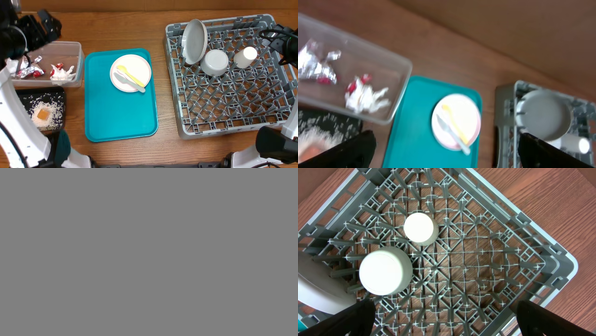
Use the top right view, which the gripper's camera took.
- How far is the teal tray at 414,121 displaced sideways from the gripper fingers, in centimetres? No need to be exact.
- left 11 centimetres
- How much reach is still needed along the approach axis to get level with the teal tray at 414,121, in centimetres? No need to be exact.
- 32 centimetres
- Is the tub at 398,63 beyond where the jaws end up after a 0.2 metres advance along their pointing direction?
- yes
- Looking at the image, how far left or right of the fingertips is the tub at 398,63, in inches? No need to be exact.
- left 6 inches
